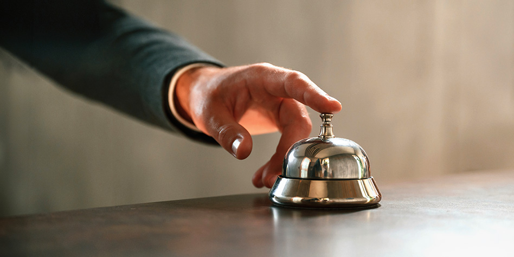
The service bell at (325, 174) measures 73 mm across.
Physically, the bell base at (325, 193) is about 85 mm in length.
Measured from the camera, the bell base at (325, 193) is 461 mm away.
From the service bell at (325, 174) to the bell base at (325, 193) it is 15 mm.
